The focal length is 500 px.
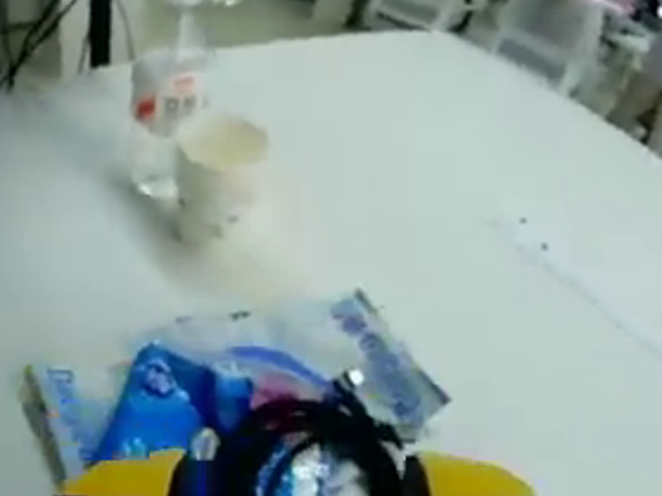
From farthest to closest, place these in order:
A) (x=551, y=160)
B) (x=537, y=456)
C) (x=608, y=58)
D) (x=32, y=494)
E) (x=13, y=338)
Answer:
1. (x=608, y=58)
2. (x=551, y=160)
3. (x=537, y=456)
4. (x=13, y=338)
5. (x=32, y=494)

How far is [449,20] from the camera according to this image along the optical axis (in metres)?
2.599

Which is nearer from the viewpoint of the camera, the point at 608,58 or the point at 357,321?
the point at 357,321

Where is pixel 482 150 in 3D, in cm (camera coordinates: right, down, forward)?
(19.5, -12.1, 61.4)

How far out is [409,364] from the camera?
0.972 feet

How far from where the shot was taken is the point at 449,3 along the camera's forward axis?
99.28 inches

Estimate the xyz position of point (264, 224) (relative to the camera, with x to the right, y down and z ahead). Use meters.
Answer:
(-0.053, -0.019, 0.401)

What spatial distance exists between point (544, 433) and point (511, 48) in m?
2.563

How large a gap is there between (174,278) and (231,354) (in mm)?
83

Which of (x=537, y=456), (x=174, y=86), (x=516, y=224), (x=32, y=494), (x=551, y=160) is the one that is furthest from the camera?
(x=551, y=160)

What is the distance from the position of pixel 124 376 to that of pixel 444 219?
323 mm

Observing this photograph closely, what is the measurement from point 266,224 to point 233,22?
2.999 m

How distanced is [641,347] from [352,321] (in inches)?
11.42

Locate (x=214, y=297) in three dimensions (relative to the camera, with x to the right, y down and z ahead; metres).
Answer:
(-0.077, 0.034, 0.330)

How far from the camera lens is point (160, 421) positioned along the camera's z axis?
0.761 feet

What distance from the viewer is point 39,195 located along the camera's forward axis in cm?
35.9

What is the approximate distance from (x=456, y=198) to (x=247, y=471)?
36.9 centimetres

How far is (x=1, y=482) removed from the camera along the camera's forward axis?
19.6cm

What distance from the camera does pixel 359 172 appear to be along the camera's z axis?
0.498m

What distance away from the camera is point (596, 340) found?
1.285 feet

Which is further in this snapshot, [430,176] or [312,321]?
[430,176]

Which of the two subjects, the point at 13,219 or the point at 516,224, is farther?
the point at 516,224

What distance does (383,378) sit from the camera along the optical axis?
29.7 cm
